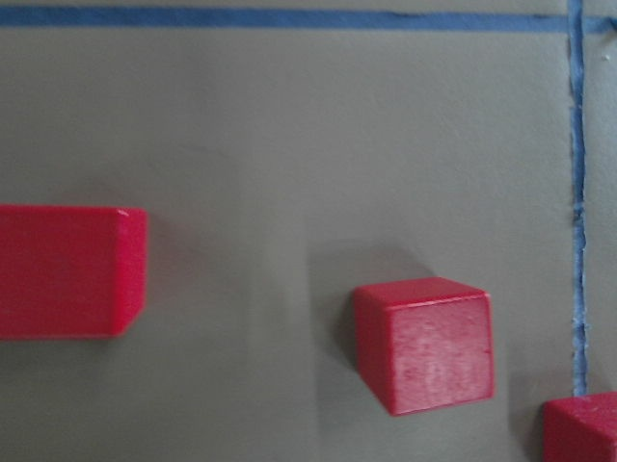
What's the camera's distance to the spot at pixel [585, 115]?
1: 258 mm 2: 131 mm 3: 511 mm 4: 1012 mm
1
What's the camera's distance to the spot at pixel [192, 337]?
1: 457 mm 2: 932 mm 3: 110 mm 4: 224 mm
4
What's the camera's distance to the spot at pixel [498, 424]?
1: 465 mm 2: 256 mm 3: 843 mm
2
